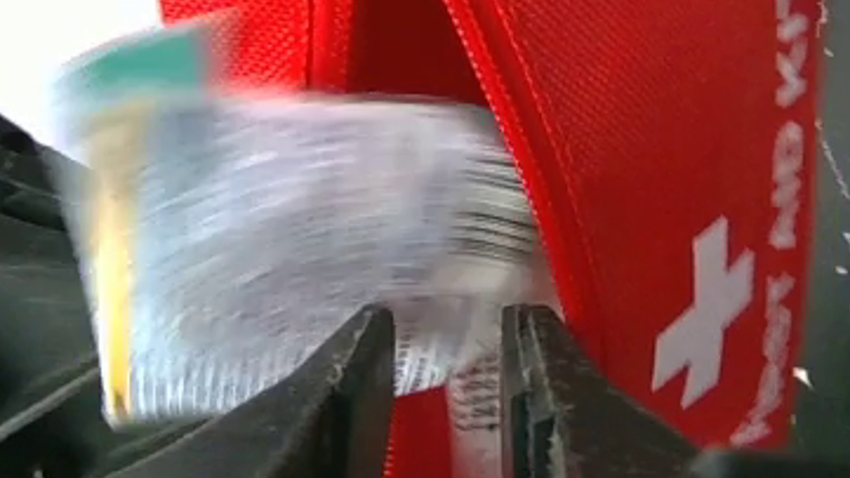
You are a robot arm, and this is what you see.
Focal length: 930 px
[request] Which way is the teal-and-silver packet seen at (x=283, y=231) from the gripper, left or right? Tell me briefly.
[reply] Left, judging by the image.
